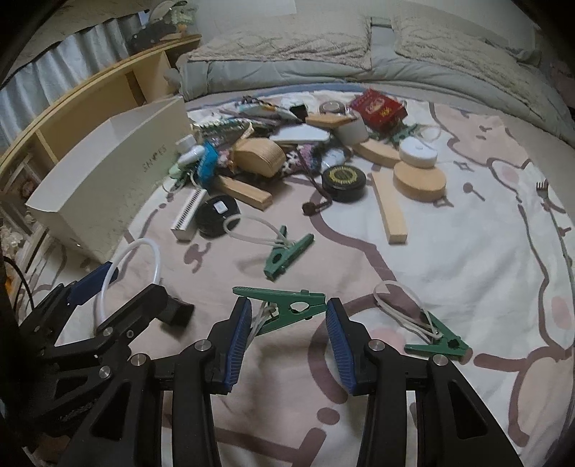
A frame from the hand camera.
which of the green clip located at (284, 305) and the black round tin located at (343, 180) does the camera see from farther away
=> The black round tin.
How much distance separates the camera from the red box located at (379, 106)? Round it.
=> About 27 cm.
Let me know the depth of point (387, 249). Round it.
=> About 18 cm.
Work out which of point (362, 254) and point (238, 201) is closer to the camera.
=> Point (362, 254).
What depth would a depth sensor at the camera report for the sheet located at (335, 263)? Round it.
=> About 18 cm.
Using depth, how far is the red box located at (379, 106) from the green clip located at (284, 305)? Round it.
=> About 32 cm.
